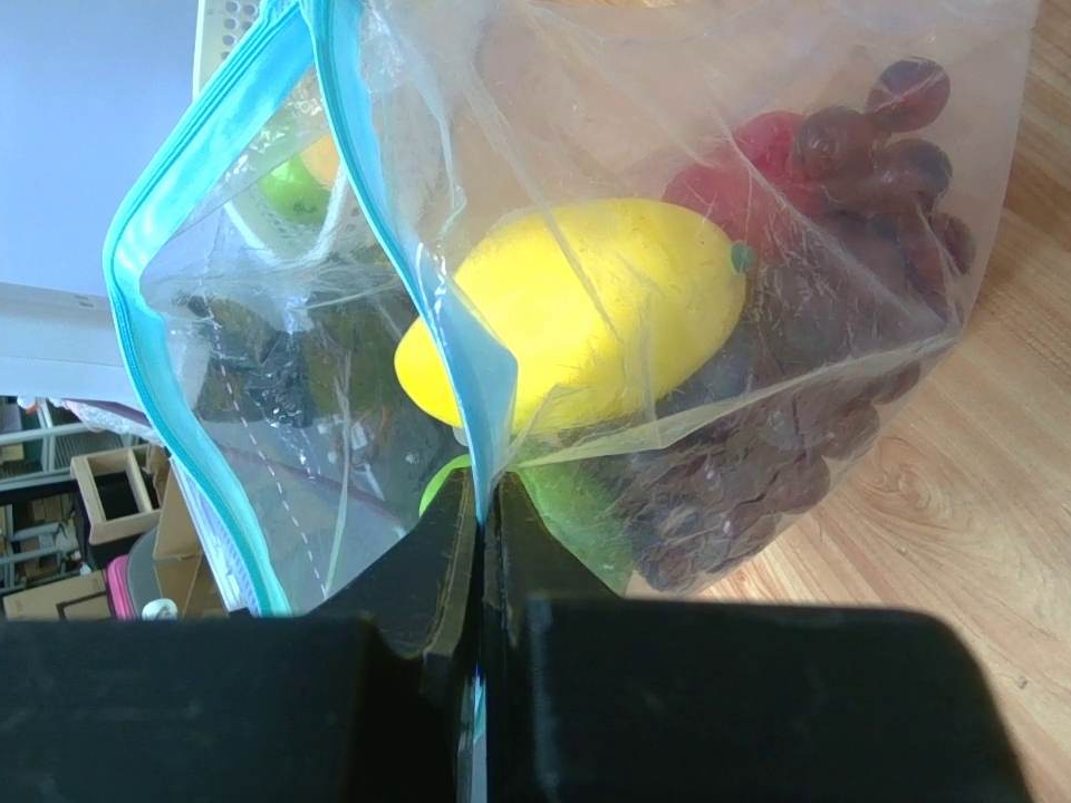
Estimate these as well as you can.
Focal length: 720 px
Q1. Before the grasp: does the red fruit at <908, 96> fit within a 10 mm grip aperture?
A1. no

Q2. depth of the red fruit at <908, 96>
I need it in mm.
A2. 245 mm

